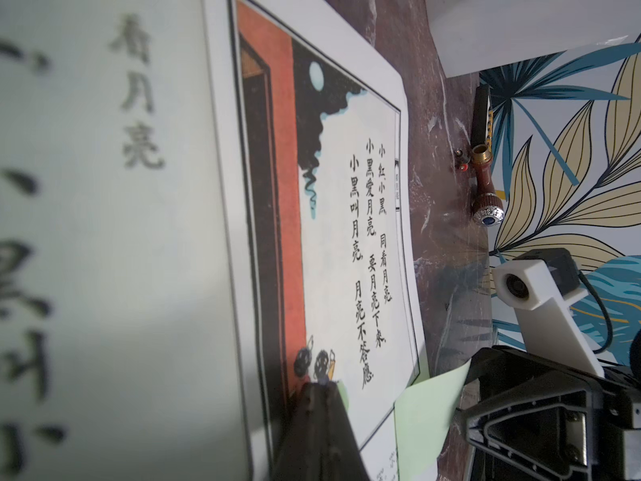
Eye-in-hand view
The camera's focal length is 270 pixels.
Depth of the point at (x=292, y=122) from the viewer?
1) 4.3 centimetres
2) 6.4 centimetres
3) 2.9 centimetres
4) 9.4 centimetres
4) 9.4 centimetres
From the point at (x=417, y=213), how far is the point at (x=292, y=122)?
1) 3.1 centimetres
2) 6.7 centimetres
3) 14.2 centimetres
3) 14.2 centimetres
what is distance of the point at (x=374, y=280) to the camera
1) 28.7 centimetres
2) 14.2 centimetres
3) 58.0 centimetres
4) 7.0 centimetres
2) 14.2 centimetres
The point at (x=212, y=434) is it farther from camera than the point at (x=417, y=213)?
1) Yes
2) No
2) No
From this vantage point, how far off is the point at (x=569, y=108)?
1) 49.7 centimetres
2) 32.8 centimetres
1) 49.7 centimetres
